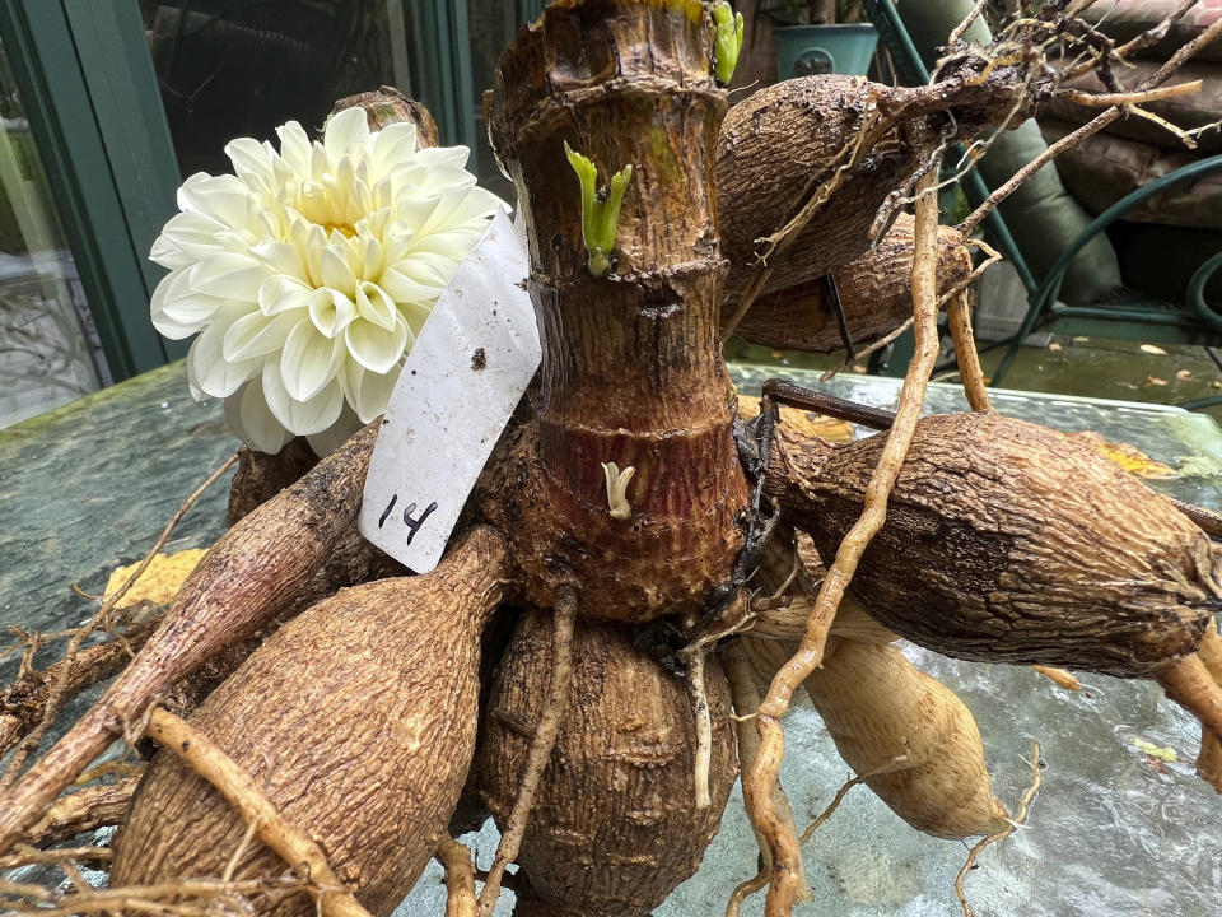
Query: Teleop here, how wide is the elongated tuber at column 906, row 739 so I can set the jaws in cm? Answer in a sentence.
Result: For the elongated tuber at column 906, row 739, the width is 3.9 centimeters.
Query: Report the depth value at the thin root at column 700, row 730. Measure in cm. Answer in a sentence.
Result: The camera is separated from the thin root at column 700, row 730 by 25.7 centimeters.
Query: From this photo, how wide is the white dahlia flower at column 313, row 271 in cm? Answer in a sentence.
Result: The white dahlia flower at column 313, row 271 is roughly 9.6 centimeters across.
